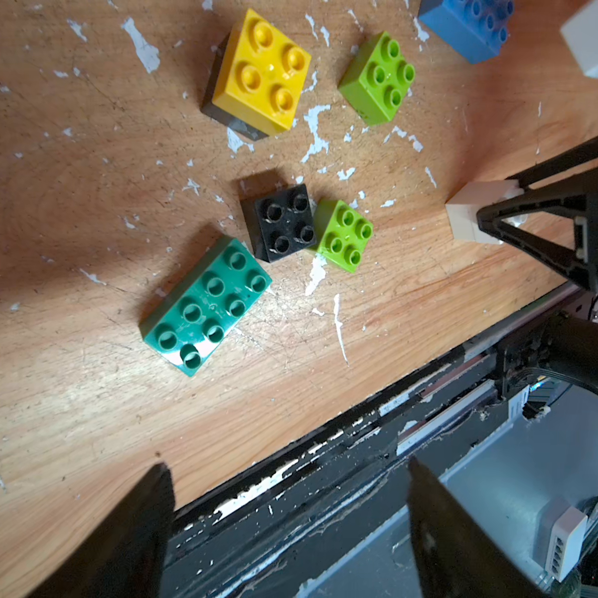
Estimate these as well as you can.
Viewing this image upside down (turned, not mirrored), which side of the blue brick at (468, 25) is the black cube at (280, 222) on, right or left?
right

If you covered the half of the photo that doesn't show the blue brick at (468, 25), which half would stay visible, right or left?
right

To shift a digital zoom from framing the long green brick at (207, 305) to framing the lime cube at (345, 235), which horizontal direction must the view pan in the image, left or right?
right

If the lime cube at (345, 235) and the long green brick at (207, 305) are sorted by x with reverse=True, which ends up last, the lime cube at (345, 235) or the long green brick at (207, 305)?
the long green brick

